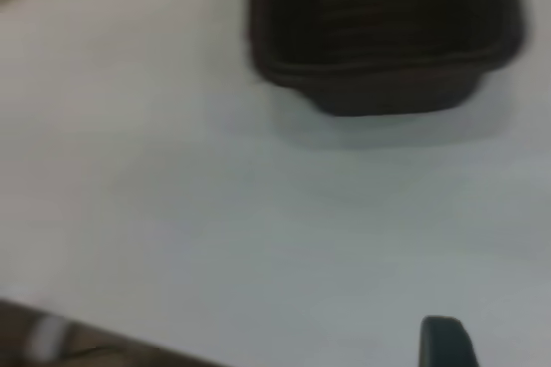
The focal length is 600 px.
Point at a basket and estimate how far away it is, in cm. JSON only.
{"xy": [384, 36], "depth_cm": 53.3}
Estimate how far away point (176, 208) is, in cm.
49.6
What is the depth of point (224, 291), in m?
0.464
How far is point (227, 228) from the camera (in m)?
0.483
